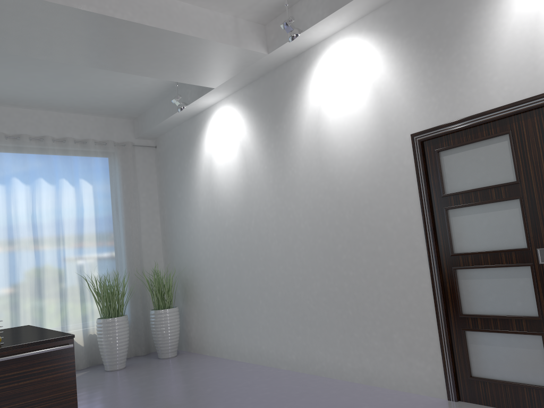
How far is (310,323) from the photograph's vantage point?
470cm

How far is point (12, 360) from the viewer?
2.76 m

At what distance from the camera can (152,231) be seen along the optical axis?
282 inches

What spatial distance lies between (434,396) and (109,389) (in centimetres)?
328

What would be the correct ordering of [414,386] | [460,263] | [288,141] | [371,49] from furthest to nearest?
1. [288,141]
2. [371,49]
3. [414,386]
4. [460,263]

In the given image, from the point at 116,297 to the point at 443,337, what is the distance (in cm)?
421

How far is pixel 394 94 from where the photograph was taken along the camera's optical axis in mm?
3890

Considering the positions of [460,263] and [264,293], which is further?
[264,293]

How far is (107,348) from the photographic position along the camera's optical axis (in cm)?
585

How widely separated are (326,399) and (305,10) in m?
3.39

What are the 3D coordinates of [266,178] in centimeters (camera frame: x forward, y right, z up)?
(522, -6, 28)

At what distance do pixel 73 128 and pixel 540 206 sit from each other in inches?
232

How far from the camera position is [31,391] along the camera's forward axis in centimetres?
280

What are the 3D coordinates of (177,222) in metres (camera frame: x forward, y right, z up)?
(6.83, -1.37, -0.27)

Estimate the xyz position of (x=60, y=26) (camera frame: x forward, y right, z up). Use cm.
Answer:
(376, -169, 141)

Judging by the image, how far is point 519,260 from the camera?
10.4ft

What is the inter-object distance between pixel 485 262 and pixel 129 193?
513 cm

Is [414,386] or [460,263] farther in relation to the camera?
[414,386]

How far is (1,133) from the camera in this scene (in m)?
5.97

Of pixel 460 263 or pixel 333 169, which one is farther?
pixel 333 169

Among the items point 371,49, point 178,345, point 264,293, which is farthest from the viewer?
point 178,345

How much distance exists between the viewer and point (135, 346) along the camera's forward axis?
6698 millimetres

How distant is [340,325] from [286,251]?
1.00 meters
